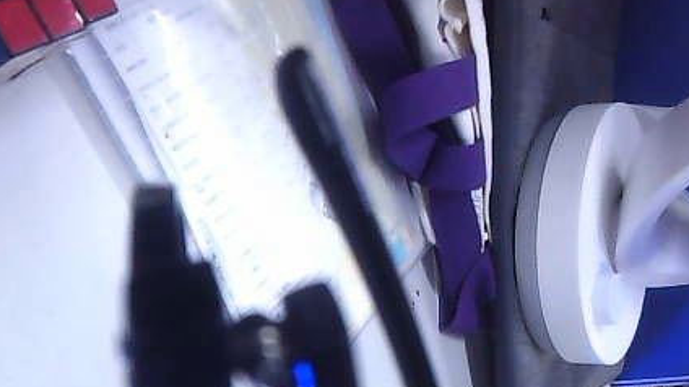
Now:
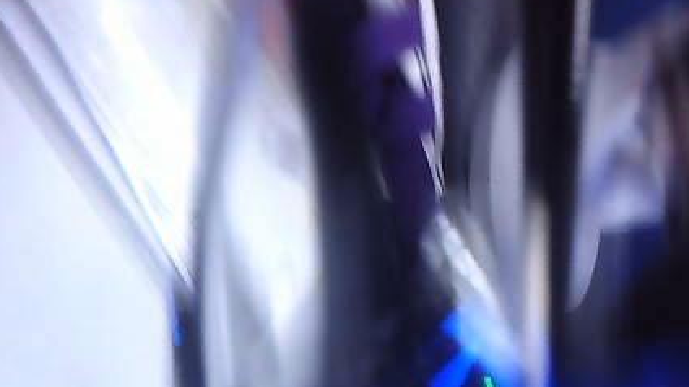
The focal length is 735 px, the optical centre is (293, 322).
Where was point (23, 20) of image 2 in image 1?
[102, 72]
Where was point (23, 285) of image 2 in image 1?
[83, 322]
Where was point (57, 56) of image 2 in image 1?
[131, 106]
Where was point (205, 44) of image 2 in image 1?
[268, 100]
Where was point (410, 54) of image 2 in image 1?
[464, 116]
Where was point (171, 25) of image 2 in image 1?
[238, 80]
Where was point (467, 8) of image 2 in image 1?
[522, 74]
